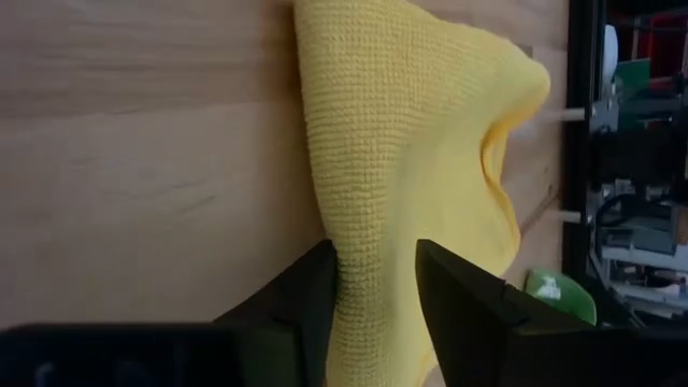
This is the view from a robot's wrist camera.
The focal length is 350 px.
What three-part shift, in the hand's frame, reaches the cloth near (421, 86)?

Right by 1.5 cm, up by 5.1 cm and forward by 2.4 cm

